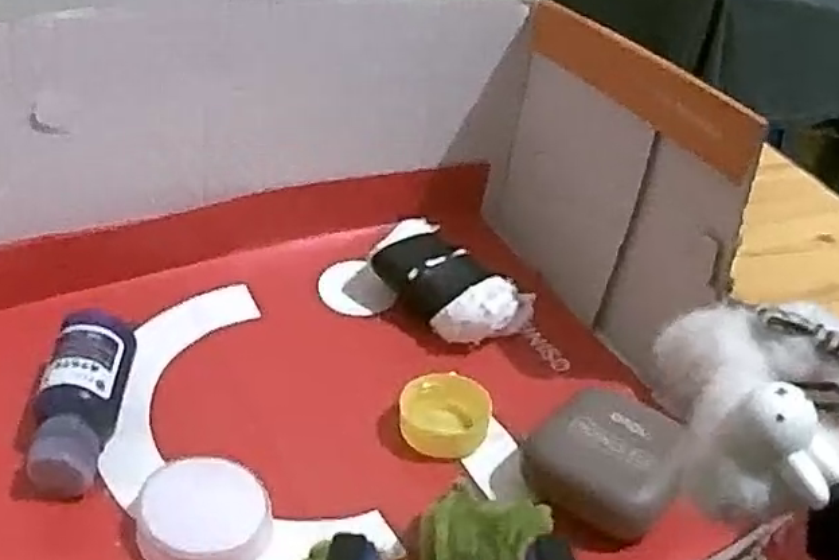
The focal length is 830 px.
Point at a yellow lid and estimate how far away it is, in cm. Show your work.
Position in the image: (444, 411)
Endpoints: (400, 416), (491, 416)
Apparent size = 491 - 400 = 91 px
Real size ≈ 3.1 cm
Depth = focal length × real size / apparent size = 830 × 3.1 / 91 = 28.3 cm
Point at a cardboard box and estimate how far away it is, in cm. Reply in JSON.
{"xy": [70, 124], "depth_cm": 27.4}
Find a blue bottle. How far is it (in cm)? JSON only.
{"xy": [93, 356], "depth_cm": 24.8}
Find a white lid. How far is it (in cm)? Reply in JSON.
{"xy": [205, 520], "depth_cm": 22.5}
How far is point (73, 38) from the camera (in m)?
0.257
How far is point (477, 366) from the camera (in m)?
0.317
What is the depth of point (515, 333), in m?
0.334
